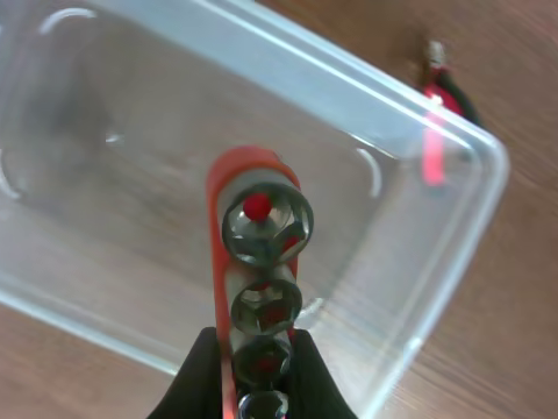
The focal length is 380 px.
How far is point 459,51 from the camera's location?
0.29 m

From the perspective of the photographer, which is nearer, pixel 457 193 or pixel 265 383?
pixel 265 383

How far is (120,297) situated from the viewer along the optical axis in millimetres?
288

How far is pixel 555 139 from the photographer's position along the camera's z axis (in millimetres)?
312

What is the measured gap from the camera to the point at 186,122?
276mm

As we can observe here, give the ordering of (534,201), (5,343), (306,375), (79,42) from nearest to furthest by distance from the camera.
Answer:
(306,375), (79,42), (5,343), (534,201)

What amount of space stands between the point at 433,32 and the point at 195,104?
0.609ft

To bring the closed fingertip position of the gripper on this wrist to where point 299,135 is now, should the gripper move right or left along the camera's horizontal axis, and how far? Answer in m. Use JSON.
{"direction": "right", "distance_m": 0.022}

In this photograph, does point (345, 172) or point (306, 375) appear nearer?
point (306, 375)

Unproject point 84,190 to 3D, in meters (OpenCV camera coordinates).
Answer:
(-0.147, -0.014, 0.274)

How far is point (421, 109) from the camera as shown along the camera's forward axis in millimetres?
200

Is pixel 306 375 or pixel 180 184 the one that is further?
pixel 180 184

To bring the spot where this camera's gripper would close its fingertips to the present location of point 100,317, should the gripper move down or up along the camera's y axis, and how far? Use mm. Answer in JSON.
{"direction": "down", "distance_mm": 51}

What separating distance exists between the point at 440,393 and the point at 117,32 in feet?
1.27

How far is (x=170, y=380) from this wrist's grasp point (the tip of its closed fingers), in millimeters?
246

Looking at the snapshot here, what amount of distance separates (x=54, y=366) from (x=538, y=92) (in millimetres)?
439

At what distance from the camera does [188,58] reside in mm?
271

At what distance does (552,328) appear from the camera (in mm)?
334

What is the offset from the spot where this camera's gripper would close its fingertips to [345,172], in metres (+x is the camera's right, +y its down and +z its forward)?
(0.058, -0.063, 0.201)

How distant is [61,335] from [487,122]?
375 mm

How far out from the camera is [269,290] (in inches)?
2.91

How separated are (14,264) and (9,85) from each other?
13.4 cm

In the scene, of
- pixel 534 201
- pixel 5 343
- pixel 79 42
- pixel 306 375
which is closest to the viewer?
pixel 306 375

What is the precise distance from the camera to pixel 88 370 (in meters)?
0.29

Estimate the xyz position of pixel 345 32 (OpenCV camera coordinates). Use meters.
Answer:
(0.049, -0.131, 0.282)

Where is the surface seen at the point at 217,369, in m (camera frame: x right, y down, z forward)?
(-0.012, 0.030, 0.070)

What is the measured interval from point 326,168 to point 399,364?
0.578 feet
